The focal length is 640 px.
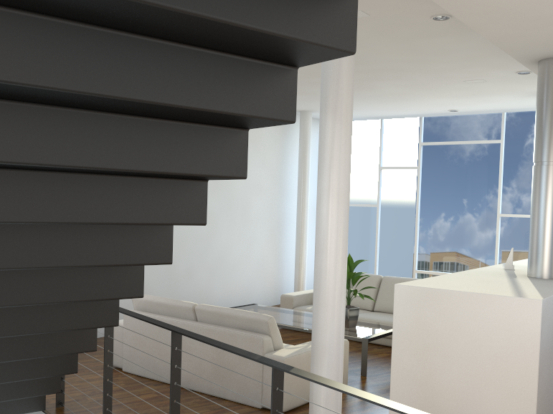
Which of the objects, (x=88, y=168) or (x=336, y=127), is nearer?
(x=88, y=168)

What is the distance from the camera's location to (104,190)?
2.08 m

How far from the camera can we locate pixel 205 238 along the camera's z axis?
6.79 meters

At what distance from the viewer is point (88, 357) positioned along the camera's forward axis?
494cm

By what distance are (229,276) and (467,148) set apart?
10.6 feet

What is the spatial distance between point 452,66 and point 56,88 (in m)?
4.22

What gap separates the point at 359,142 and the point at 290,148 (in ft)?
3.54

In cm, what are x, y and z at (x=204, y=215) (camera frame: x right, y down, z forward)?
(-26, 3, 232)

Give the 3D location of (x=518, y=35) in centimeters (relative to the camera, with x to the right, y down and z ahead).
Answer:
(130, -92, 346)

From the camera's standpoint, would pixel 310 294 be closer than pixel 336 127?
No

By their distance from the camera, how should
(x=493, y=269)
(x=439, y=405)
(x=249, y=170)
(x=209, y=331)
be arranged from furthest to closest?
(x=249, y=170) → (x=493, y=269) → (x=209, y=331) → (x=439, y=405)

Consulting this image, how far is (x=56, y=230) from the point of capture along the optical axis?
223 cm

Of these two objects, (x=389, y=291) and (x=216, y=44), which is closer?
(x=216, y=44)

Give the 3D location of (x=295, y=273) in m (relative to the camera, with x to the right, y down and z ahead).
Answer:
(0.24, 0.83, 7.83)

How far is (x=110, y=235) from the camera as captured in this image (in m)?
2.36

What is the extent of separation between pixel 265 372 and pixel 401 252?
4.68 metres

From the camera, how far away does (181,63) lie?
169 cm

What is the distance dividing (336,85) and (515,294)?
136 cm

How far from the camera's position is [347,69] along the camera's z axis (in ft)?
9.22

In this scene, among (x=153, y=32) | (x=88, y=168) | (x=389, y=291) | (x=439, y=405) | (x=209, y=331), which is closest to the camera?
(x=153, y=32)

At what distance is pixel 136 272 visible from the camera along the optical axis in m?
2.69

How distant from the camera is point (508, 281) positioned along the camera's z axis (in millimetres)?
3674

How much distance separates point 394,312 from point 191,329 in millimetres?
1449
